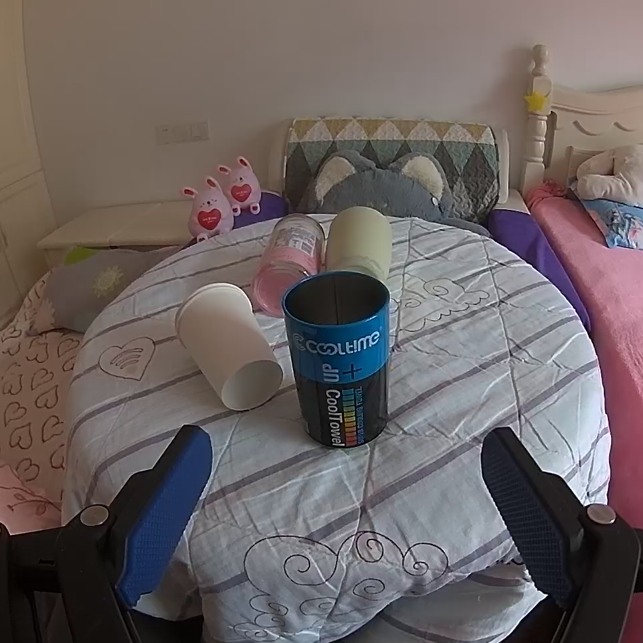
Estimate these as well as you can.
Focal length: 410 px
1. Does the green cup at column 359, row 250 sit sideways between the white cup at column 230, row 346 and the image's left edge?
no
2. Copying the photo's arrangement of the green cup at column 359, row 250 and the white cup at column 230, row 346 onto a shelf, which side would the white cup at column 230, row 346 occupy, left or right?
left
